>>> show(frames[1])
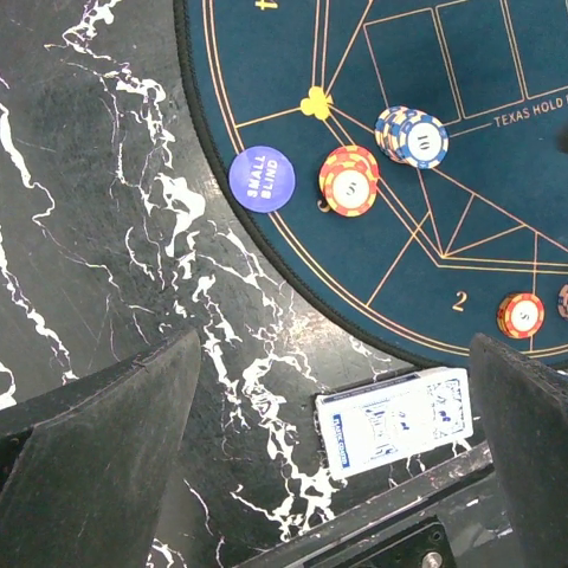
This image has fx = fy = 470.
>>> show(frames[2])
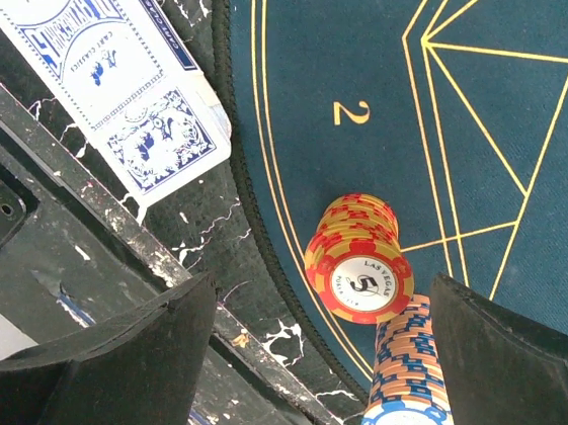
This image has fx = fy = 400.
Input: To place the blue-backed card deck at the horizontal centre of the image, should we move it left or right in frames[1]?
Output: left
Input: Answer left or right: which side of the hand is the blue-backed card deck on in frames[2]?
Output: left
